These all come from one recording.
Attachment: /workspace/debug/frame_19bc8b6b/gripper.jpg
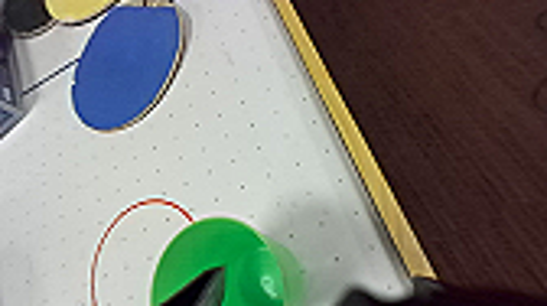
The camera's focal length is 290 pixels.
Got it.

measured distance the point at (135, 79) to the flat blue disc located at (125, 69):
2 cm
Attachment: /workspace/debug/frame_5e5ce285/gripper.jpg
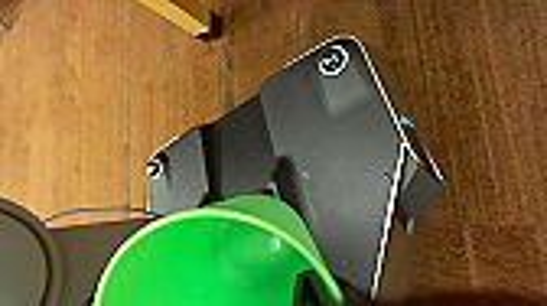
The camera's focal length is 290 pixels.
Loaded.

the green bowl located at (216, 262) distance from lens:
17 cm
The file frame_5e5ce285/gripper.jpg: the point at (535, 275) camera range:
59 cm
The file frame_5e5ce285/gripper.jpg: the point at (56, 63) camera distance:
178 cm
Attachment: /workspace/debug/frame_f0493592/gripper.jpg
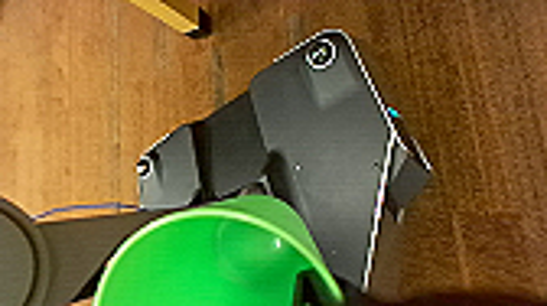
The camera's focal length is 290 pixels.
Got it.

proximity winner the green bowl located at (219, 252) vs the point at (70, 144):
the green bowl located at (219, 252)
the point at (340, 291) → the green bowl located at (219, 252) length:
9 cm
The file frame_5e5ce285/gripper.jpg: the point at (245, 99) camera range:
99 cm
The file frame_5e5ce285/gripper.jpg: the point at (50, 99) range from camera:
178 cm
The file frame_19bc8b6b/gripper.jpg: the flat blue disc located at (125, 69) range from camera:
33 cm
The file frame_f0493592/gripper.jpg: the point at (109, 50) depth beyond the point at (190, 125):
68 cm
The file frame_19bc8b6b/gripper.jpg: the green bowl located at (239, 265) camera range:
22 cm
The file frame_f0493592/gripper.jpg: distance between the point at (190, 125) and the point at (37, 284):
52 cm
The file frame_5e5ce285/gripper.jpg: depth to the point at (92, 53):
156 cm
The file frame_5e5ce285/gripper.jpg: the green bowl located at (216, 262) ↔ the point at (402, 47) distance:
75 cm
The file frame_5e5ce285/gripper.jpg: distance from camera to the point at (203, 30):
102 cm
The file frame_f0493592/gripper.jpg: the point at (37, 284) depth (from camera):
23 cm
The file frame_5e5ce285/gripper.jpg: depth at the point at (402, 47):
74 cm
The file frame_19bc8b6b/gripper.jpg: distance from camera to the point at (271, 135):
25 cm
